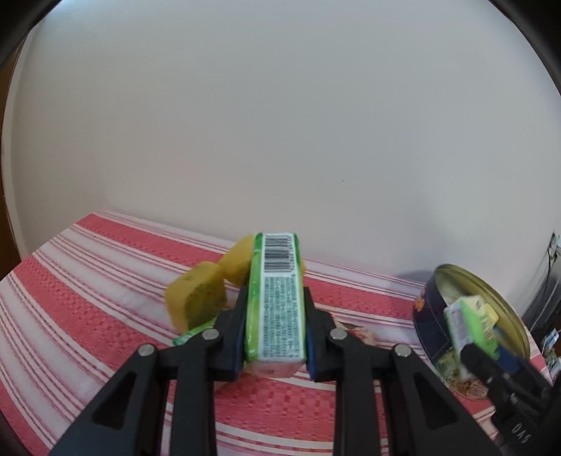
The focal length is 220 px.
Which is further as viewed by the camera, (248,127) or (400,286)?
(400,286)

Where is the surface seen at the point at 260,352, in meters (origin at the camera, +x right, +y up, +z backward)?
(-0.007, -0.045, -0.080)

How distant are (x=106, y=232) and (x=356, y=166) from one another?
1.385 ft

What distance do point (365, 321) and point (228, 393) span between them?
19.1 cm

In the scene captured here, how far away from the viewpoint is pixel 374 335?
22.9 cm

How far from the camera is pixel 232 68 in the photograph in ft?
0.786

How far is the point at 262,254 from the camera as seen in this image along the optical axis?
12.2cm

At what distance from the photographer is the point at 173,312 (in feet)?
0.522

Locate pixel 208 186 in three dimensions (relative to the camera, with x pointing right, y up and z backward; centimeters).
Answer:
(-11.4, 9.1, -33.3)

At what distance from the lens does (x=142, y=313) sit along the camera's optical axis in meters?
0.186

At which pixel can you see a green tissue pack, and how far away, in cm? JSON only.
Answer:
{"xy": [277, 277], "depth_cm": 11.0}

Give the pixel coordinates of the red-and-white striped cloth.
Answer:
[88, 281]

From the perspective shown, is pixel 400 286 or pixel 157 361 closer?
pixel 157 361

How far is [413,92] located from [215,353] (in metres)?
0.378

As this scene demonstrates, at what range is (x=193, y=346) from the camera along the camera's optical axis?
0.071 meters

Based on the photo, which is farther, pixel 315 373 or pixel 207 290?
pixel 207 290

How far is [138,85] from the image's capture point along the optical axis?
25.2 centimetres

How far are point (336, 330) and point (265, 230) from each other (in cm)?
28.2

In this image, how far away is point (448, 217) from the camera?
0.299m
